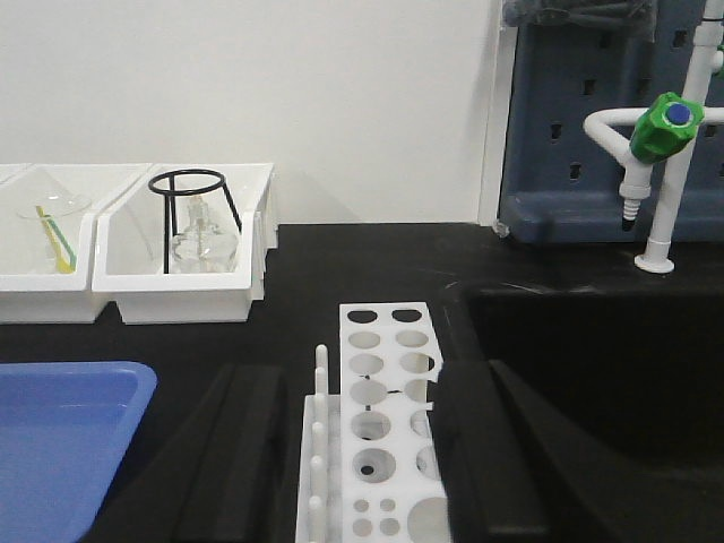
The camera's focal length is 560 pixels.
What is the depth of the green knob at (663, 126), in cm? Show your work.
Physical span ~ 3.9 cm
Edges: (646, 112), (685, 146)
Span in the image = sqrt((685 - 646)**2 + (146 - 112)**2) = 52 px
Distance from the camera = focal length * physical span / span in the image = 560 * 3.9 / 52 = 42.0 cm
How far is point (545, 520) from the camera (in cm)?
7.7
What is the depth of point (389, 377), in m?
0.358
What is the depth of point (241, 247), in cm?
55.8
